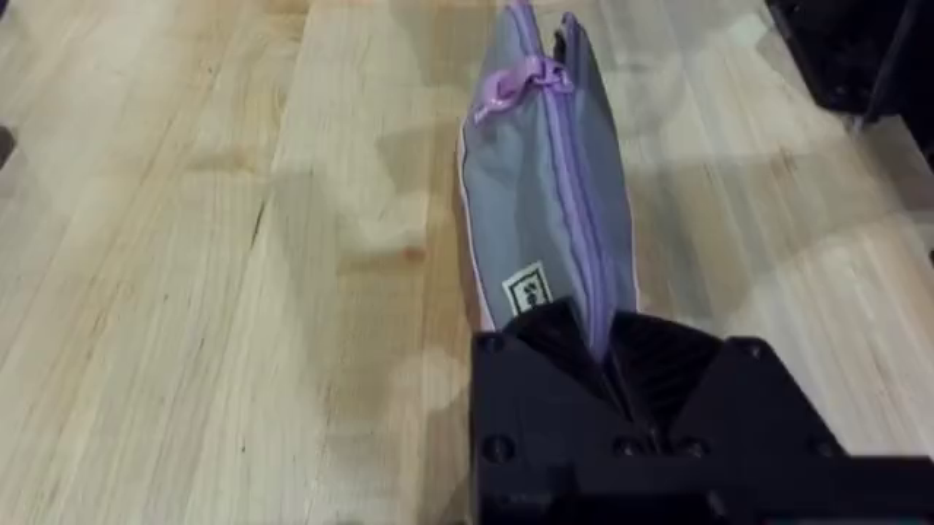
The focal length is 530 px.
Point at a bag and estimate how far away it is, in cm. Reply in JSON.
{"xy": [547, 206], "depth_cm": 20.4}
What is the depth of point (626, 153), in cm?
34.5
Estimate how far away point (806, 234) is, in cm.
33.0
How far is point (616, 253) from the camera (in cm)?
19.9
